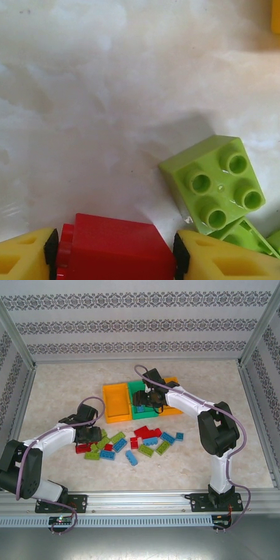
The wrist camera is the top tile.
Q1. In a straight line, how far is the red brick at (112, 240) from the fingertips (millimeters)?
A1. 4

